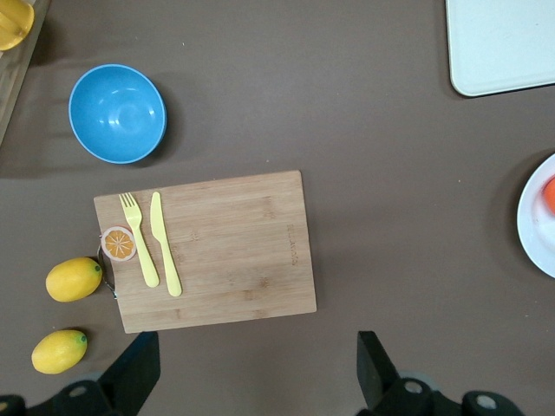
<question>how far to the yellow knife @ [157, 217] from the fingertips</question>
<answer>16.4 in</answer>
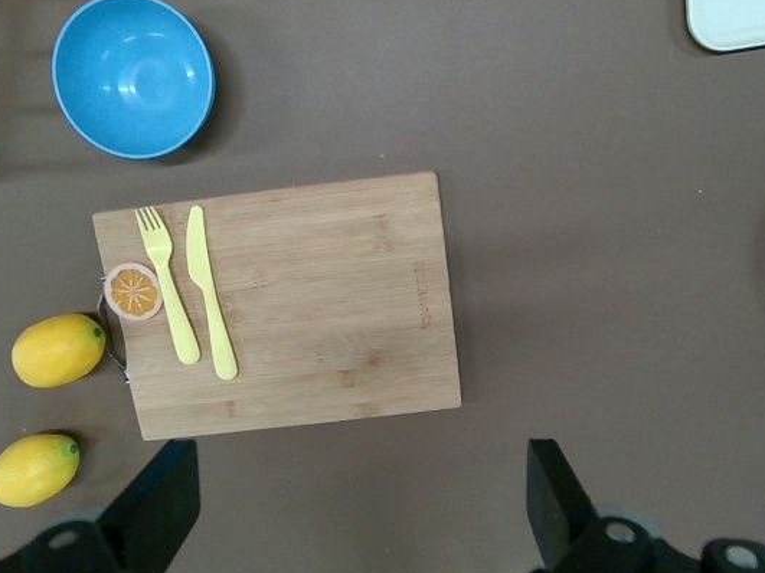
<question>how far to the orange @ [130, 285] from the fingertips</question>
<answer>17.7 in</answer>
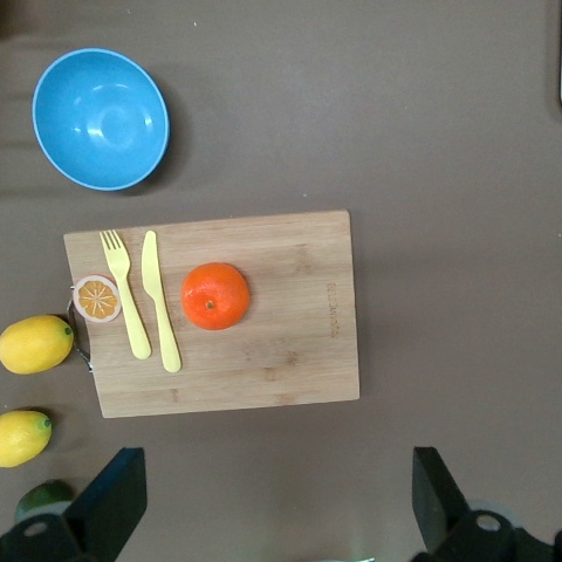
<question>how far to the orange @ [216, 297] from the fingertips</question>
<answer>13.1 in</answer>
